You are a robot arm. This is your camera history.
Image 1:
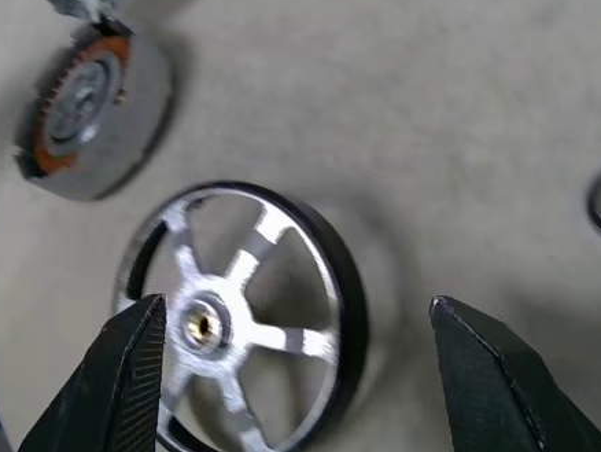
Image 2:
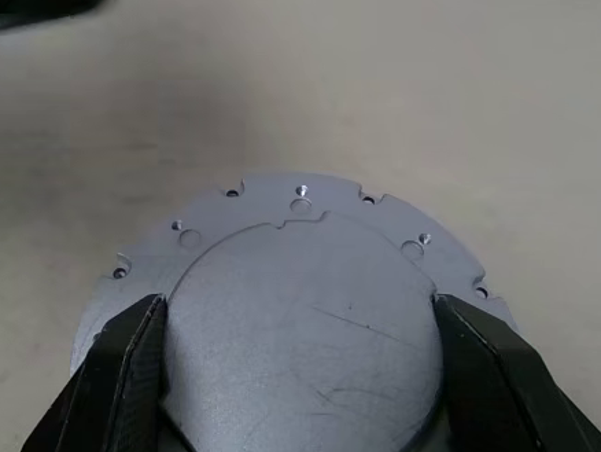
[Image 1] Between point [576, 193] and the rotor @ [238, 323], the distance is 9 centimetres.
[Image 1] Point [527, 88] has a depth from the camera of 15 centimetres.
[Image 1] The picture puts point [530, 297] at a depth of 13 centimetres.
